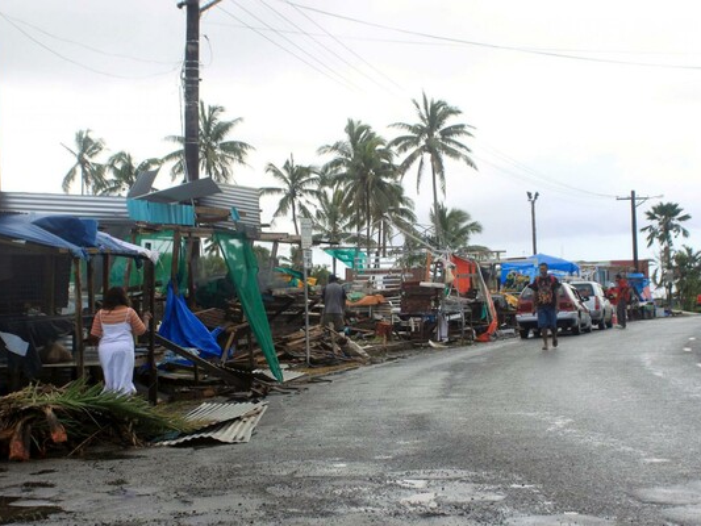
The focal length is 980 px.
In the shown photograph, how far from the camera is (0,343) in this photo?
1248cm

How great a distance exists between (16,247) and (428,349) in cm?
1530

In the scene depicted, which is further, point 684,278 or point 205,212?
point 684,278

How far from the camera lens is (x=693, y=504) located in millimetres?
6006

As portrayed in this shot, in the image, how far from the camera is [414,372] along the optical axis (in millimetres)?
17387

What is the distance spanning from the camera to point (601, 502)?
6.07 metres

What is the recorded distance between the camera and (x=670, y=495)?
6.30 m

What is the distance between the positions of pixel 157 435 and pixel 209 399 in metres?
4.45

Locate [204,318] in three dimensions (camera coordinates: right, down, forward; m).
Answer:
(-2.63, 1.01, 17.58)

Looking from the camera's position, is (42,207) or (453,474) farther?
(42,207)

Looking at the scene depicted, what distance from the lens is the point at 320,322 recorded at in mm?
23666

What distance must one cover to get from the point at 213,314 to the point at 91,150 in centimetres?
5246

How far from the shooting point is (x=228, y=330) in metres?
17.2

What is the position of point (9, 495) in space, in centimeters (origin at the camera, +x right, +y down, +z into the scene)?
(-238, 162, 682)

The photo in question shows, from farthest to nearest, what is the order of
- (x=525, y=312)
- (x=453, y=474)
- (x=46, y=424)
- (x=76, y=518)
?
(x=525, y=312), (x=46, y=424), (x=453, y=474), (x=76, y=518)

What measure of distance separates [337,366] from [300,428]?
32.7ft

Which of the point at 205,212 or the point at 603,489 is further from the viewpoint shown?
the point at 205,212

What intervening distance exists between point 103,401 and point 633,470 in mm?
4809

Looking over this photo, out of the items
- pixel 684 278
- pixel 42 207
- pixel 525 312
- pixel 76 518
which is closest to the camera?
pixel 76 518

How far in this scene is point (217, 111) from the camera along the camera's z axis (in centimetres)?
5362

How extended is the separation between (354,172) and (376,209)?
2620 millimetres

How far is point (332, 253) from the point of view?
3631cm

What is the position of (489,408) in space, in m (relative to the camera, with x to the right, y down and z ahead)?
(1.62, 1.69, 11.37)
